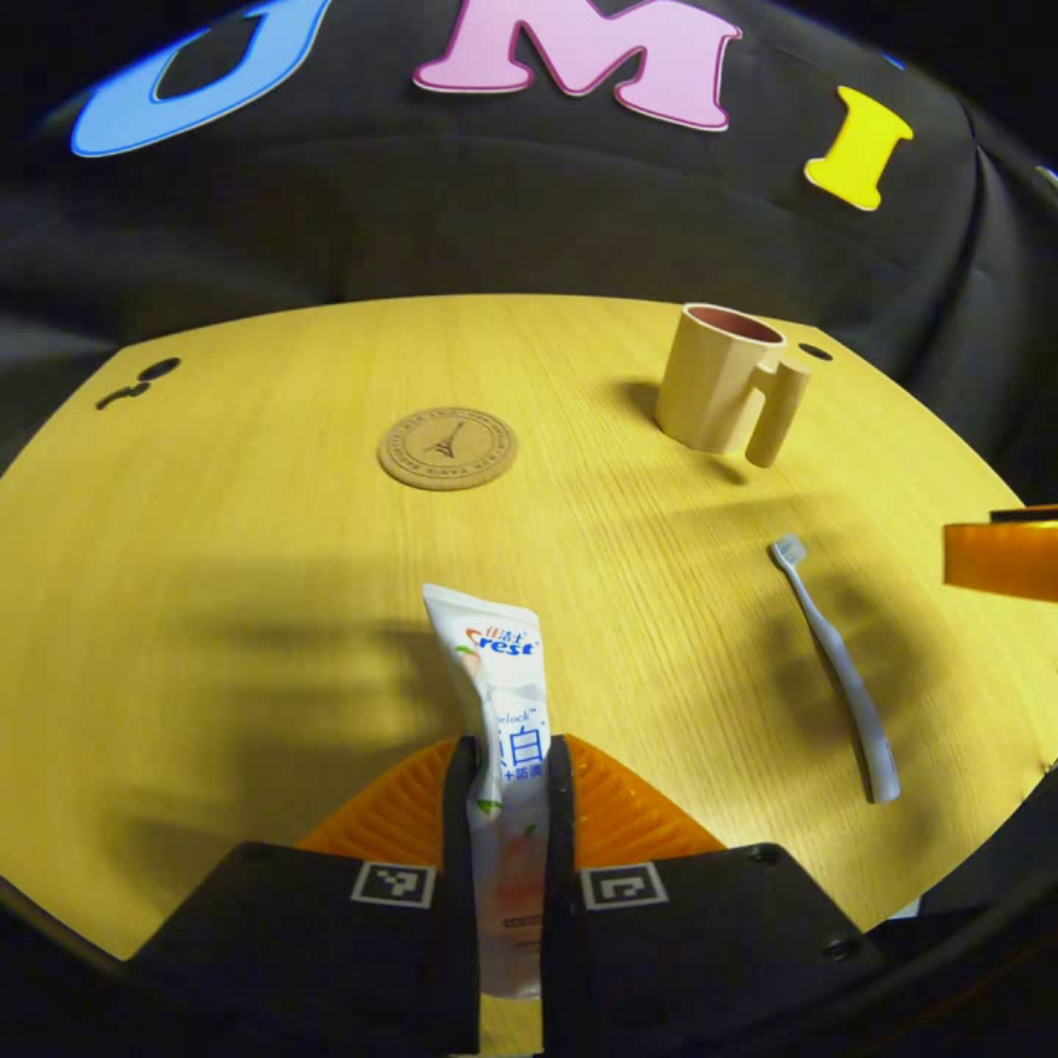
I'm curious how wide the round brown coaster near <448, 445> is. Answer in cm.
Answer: ~8.7 cm
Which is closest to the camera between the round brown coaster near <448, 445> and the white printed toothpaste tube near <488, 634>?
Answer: the white printed toothpaste tube
